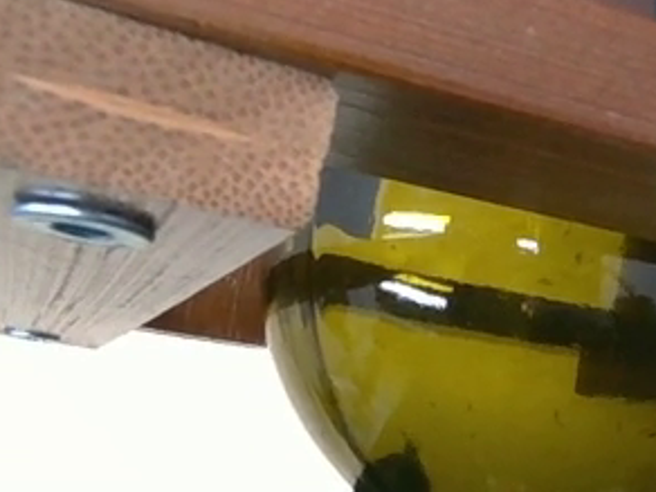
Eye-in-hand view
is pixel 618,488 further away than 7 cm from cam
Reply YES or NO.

YES.

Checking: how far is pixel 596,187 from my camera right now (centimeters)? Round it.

6

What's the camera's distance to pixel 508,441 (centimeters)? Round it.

10

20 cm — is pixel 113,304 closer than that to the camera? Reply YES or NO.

YES.

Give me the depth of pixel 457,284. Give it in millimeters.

95

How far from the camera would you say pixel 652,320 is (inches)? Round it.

4

